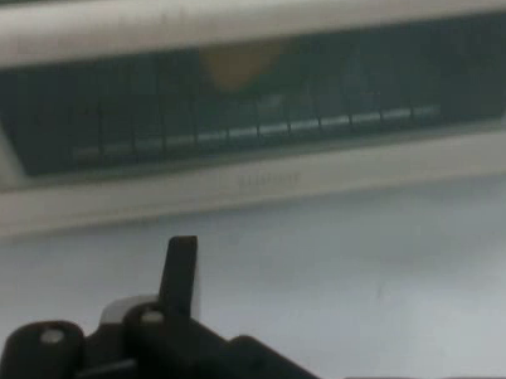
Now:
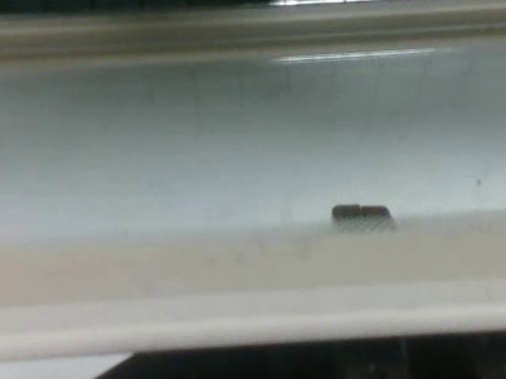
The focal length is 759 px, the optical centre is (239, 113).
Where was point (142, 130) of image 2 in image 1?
[141, 260]
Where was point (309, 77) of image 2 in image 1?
[255, 215]
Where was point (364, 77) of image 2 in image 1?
[294, 213]
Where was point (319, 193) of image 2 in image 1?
[267, 295]
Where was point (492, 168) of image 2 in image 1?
[386, 269]
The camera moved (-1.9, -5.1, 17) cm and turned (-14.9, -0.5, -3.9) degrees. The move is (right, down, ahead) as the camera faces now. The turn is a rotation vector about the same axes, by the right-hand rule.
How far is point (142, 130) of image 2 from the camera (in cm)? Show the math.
Same point in image 1: (141, 260)
Lens distortion: small
Without the rotation = (141, 260) rotated by (14.9, 0.5, 3.9) degrees = (146, 54)
Disparity in y = 54 - 130 = -76 px
Pixels from centre = 54 - 113 = -59 px
Depth = (focal length * move down - pixels from centre * move ahead) / disparity = (759 * (-5.1) - (-59) * 17) / (-76) = (-3870.9 - (-1003)) / (-76) = -2867.9 / (-76) = 37.7 cm
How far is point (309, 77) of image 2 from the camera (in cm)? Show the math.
Same point in image 1: (255, 215)
Lens distortion: small
Without the rotation = (255, 215) rotated by (14.9, 0.5, 3.9) degrees = (261, 18)
Disparity in y = 18 - 77 = -59 px
Pixels from centre = 18 - 113 = -95 px
Depth = (focal length * move down - pixels from centre * move ahead) / disparity = (759 * (-5.1) - (-95) * 17) / (-59) = (-3870.9 - (-1615)) / (-59) = -2255.9 / (-59) = 38.2 cm
